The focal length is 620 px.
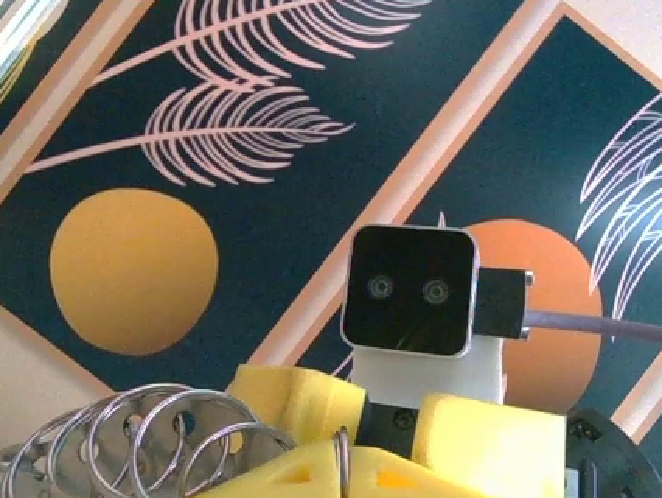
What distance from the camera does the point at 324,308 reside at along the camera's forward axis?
654 mm

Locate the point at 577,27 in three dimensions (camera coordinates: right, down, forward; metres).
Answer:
(0.262, -0.235, 0.650)

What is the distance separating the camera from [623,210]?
0.656m

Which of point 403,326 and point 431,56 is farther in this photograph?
point 431,56

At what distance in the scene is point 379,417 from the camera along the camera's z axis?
18.6 centimetres

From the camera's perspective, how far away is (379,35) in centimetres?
64.7

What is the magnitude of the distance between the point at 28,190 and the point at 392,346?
568 mm

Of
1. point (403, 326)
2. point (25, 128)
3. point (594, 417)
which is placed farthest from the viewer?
point (25, 128)

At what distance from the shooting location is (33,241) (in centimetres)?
64.6

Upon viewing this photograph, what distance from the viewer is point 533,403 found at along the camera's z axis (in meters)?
0.661

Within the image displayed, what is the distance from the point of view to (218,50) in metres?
0.645

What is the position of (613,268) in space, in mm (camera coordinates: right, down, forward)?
(303, 21, 658)

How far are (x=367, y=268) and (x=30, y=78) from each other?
1.891 ft

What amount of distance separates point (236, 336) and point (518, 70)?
16.14 inches

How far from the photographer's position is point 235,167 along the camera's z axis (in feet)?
2.128

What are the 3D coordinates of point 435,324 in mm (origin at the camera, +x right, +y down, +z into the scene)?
(34, 24, 196)

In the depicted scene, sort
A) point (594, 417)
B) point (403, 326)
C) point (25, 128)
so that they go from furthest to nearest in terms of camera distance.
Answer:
point (25, 128)
point (594, 417)
point (403, 326)

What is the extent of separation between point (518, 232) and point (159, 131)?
1.295ft

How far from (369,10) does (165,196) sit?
29.0 cm

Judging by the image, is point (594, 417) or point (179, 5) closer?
point (594, 417)

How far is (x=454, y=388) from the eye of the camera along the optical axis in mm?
195

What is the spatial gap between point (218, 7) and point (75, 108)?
18.4 centimetres
